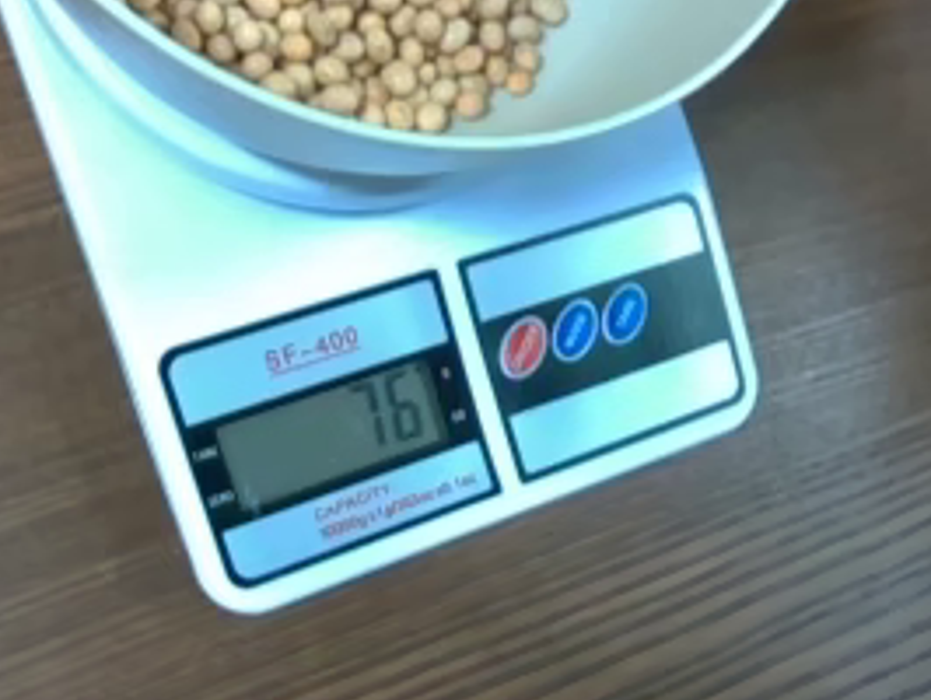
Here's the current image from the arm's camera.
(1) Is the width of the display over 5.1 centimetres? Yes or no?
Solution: No
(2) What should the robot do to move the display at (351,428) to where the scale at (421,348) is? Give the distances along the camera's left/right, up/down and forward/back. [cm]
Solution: Right 1.6 centimetres, up 1.9 centimetres and forward 0.5 centimetres
